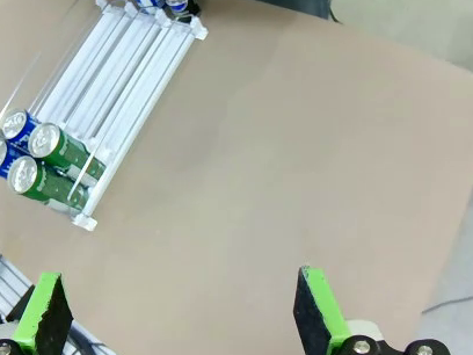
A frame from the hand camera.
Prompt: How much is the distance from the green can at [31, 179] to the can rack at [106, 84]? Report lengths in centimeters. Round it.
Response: approximately 25 cm

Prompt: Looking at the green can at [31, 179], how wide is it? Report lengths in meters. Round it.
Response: approximately 0.04 m

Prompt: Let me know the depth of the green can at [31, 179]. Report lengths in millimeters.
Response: approximately 527 mm

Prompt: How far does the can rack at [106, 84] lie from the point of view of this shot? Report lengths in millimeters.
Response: approximately 721 mm

